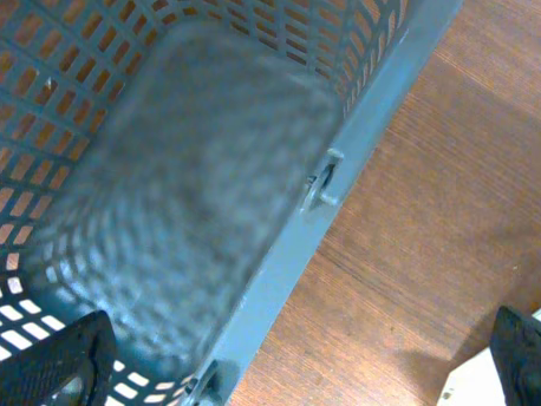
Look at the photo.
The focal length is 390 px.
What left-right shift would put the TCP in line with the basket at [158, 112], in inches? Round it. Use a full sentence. Measured sideways from the fingers, the position of the basket at [158, 112] is 6 inches left.
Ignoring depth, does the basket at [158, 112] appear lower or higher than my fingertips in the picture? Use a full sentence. The basket at [158, 112] is higher in the picture.
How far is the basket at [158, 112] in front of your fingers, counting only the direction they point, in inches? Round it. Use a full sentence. The approach-axis offset between the TCP and the basket at [158, 112] is 14 inches.
